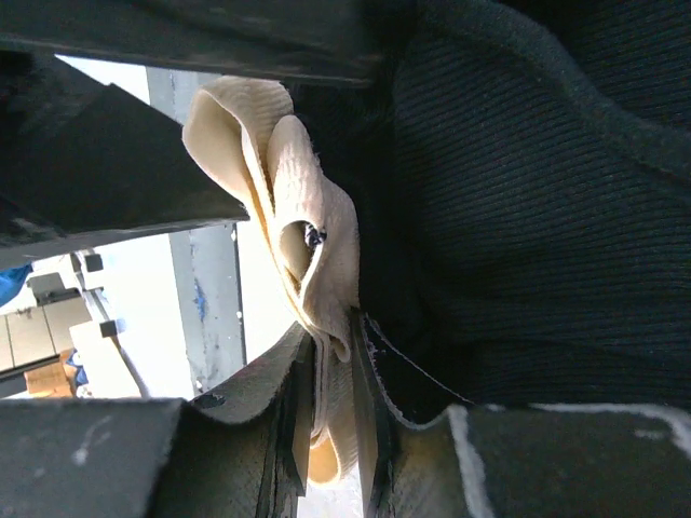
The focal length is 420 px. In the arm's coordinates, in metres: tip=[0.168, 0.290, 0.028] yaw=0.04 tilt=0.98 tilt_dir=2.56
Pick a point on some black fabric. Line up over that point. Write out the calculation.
Black fabric: at (512, 157)
Where the gripper would land: (344, 316)
Gap right in the image ≈ 0.052 m
Gap up in the image ≈ 0.061 m
Image right, in the arm's axes = (cos(yaw), sin(yaw)) = (cos(0.04), sin(0.04)) = (0.999, 0.040)
Image up, in the arm's axes = (-sin(yaw), cos(yaw)) = (-0.040, 0.999)
Move = gap right · image right + gap up · image up = 0.052 · (0.999, 0.040) + 0.061 · (-0.040, 0.999) = (0.050, 0.063) m
Target = tip + move = (0.168, 0.290) + (0.050, 0.063) = (0.218, 0.353) m
Length of the move = √(0.050² + 0.063²) = 0.080 m
Lined up already (within 0.02 m)? 0.080 ≥ 0.02, so no
